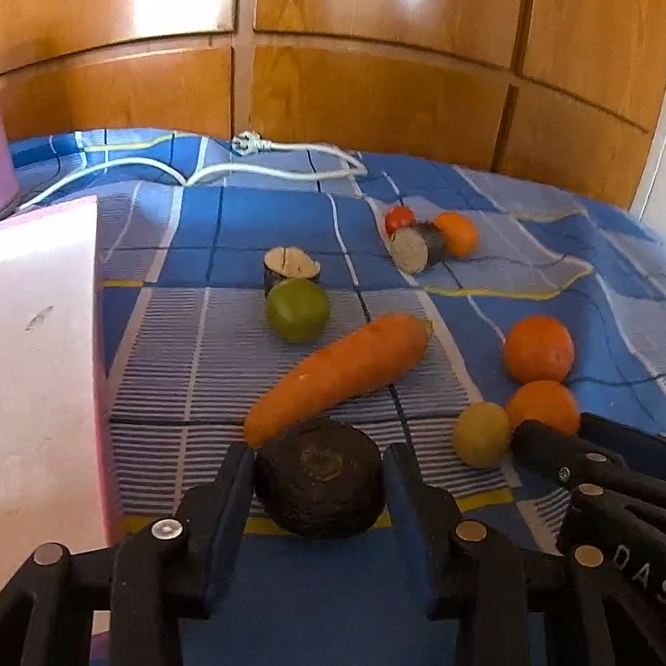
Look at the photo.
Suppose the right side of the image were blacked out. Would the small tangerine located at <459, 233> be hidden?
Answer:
Yes
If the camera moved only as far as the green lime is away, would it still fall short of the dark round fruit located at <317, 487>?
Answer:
No
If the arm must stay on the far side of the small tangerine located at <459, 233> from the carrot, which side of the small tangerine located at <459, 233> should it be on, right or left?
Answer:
Right
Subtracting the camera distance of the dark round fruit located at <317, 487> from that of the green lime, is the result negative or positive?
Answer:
Positive
